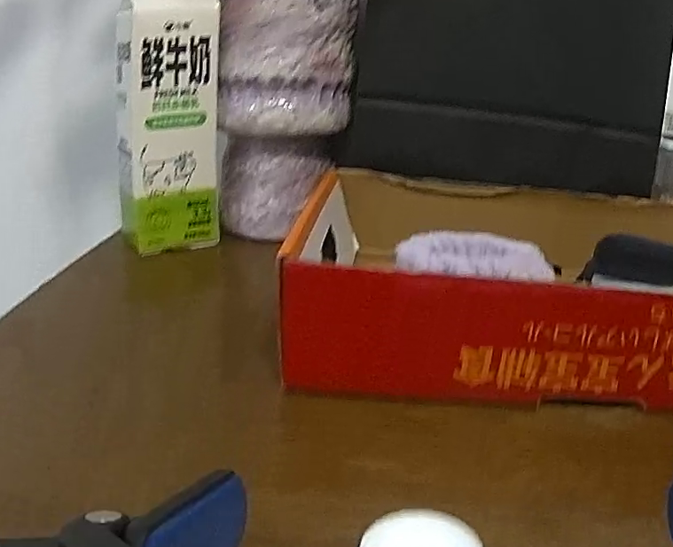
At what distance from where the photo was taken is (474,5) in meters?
0.49

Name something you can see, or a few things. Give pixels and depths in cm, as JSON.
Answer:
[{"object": "red cardboard box", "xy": [568, 342], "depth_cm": 30.5}, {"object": "dark pouch", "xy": [648, 258], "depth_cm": 35.5}, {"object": "lilac headband", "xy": [473, 255], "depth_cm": 37.3}, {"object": "brown table", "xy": [105, 414], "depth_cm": 30.9}]

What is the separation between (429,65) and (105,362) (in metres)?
0.33

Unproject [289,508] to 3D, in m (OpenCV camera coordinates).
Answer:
(-0.021, 0.092, 0.250)

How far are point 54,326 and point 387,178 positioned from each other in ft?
0.89

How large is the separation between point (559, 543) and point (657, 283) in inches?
7.58

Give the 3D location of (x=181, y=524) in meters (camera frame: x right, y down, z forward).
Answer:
(-0.030, 0.045, 0.113)

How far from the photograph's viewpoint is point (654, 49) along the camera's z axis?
46.8 cm

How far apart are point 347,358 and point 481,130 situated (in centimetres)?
27.5

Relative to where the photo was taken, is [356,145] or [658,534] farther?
[356,145]

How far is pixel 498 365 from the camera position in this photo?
31.4 centimetres

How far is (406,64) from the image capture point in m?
0.51

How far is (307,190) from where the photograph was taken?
1.855 ft

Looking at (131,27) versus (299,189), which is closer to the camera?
(131,27)

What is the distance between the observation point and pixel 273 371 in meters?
0.35

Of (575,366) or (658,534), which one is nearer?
(658,534)

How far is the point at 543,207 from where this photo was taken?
0.51 metres

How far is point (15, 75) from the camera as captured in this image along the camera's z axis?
0.68 meters
